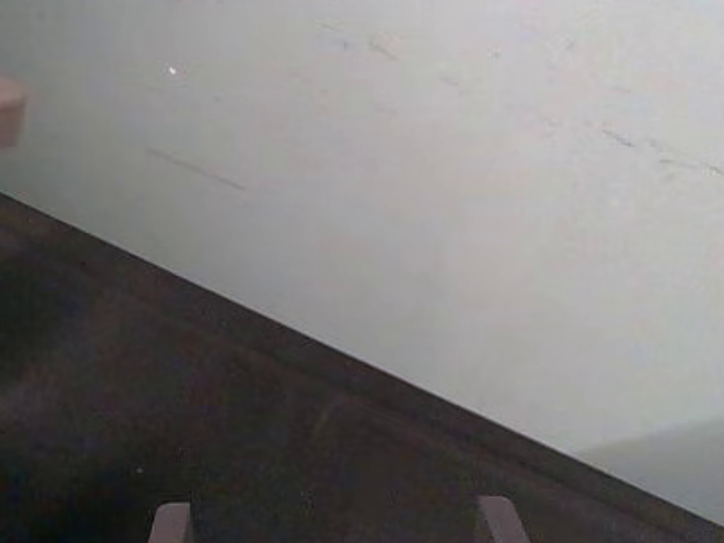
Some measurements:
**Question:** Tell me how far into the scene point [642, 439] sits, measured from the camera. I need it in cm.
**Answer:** Estimated at 75.1 cm.

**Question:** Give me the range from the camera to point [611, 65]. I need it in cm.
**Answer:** The depth is 62.7 cm.

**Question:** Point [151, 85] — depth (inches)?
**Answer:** Close to 28.2 in.

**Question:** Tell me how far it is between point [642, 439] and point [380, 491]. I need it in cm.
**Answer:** roughly 49.7 cm

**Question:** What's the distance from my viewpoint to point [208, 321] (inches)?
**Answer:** 16.1 in, roughly.

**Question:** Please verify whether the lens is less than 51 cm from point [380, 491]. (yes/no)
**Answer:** Yes.

